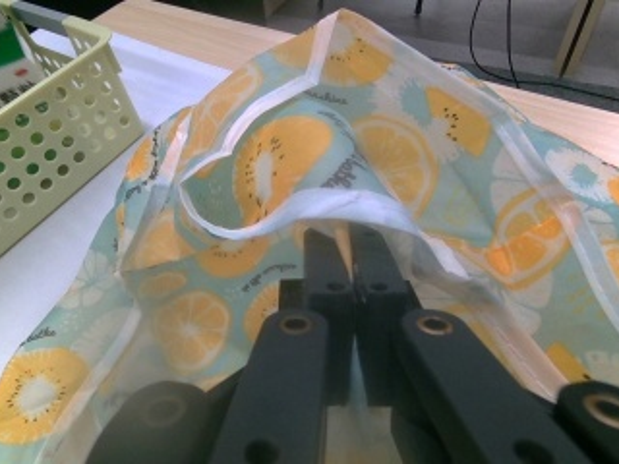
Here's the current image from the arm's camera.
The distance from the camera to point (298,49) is 0.18 metres.
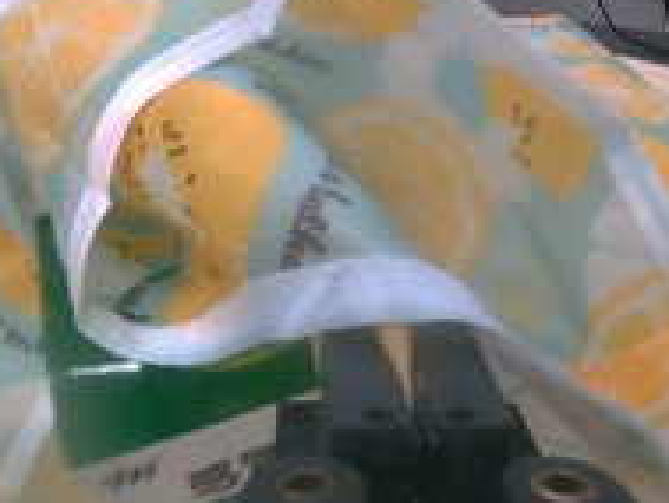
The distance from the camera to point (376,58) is 0.16 metres.
